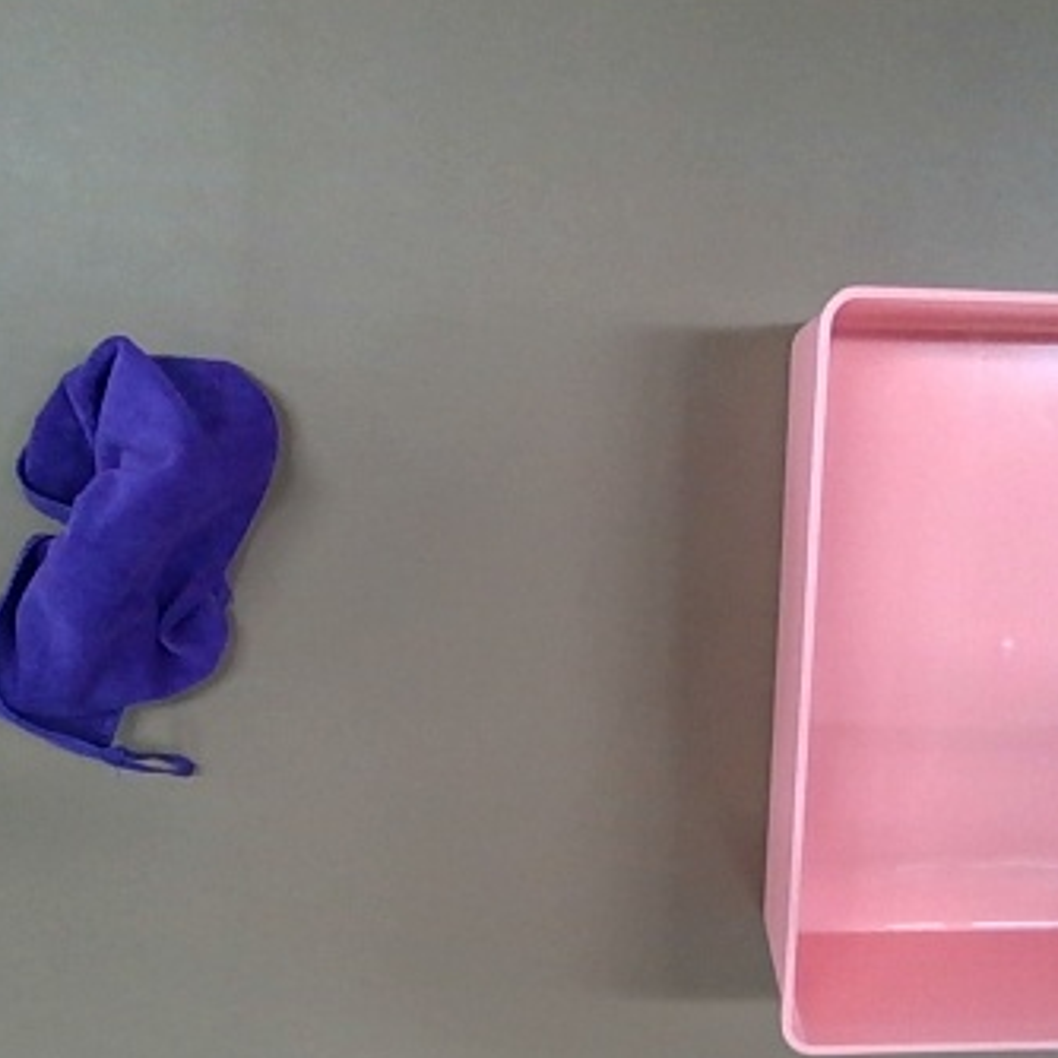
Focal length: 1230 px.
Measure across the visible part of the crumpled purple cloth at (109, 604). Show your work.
Real size ≈ 18.5 cm
Edge pixels: (70, 748), (176, 357)
Apparent size = √((176 − 70)² + (748 − 357)²) = 405 px
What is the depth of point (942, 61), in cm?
53.2
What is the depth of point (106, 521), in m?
0.50
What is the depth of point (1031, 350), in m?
0.56
